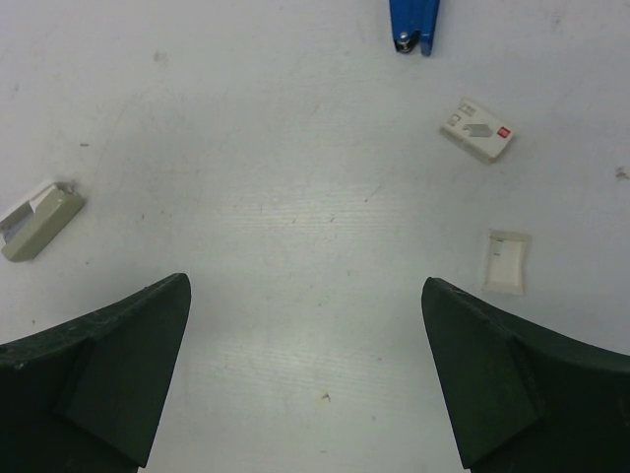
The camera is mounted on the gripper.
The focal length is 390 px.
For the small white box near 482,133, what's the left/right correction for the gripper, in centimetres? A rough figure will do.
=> 14 cm to the right
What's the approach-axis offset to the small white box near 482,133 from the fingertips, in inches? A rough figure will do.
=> 7 in
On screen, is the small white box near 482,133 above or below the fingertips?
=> Above
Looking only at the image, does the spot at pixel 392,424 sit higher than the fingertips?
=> No
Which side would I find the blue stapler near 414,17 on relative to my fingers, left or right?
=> Right
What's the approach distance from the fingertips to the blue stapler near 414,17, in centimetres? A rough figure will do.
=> 27 cm
